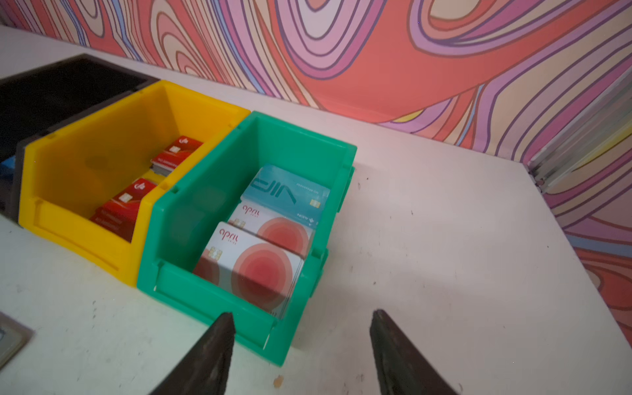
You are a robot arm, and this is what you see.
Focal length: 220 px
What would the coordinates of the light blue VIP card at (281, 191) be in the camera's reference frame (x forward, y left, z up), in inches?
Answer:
(9.7, 1.0, 0.2)
